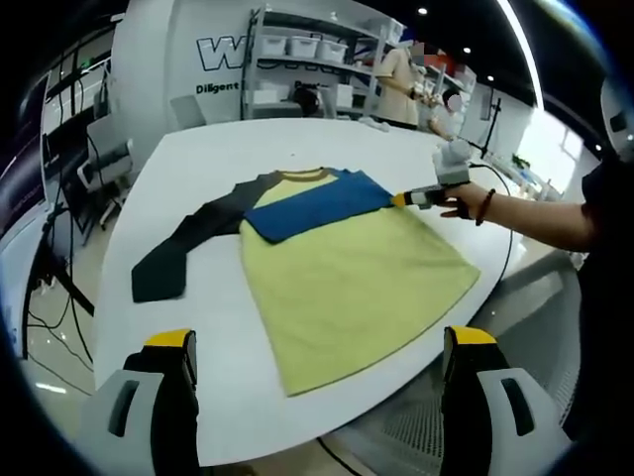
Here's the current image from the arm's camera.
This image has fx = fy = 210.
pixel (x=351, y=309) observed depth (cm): 24.3
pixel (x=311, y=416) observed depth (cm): 14.6
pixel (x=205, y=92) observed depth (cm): 175.0
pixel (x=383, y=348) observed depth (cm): 20.9
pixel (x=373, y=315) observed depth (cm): 24.0
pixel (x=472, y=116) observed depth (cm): 328.5
